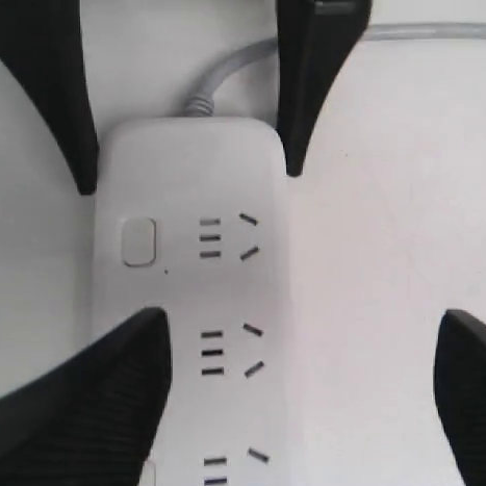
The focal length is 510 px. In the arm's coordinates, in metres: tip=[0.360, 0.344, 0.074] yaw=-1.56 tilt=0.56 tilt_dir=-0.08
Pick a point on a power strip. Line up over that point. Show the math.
Power strip: at (192, 234)
Going straight down, the gripper lands at: (286, 359)
Error right in the image ≈ -0.036 m
Error up in the image ≈ 0.044 m
Image right, in the arm's axes = (cos(yaw), sin(yaw)) = (cos(-1.56), sin(-1.56)) = (0.011, -1.000)
Image up, in the arm's axes = (-sin(yaw), cos(yaw)) = (1.000, 0.011)
Move = error right × image right + error up × image up = -0.036 × (0.011, -1.000) + 0.044 × (1.000, 0.011) = (0.044, 0.036) m
Target = tip + move = (0.360, 0.344) + (0.044, 0.036) = (0.404, 0.380) m
Length of the move = √(0.044² + 0.036²) = 0.057 m
Lined up before moving (within 0.02 m)? 0.057 ≥ 0.02, so no
